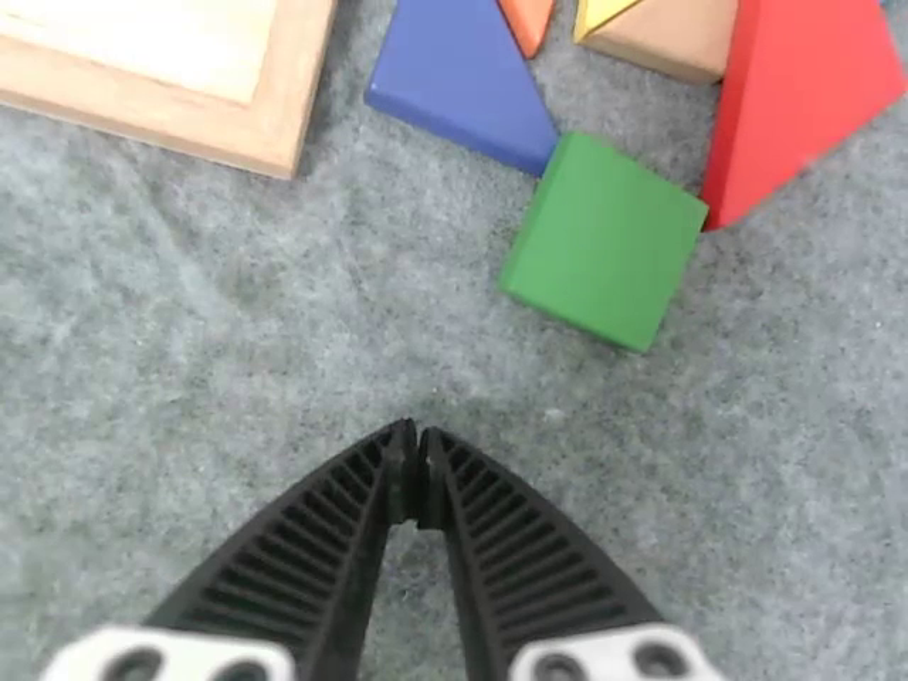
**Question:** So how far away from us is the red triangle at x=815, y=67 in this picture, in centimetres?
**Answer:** 14.2 cm

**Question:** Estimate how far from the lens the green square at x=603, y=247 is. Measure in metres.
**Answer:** 0.129 m

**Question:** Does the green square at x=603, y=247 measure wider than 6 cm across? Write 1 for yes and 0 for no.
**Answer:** 0

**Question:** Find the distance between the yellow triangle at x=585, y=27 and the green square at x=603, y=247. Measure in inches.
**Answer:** 2.0 in

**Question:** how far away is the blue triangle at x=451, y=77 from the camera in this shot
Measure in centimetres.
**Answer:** 13.5 cm

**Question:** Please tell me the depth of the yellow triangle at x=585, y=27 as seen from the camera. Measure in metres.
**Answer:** 0.142 m

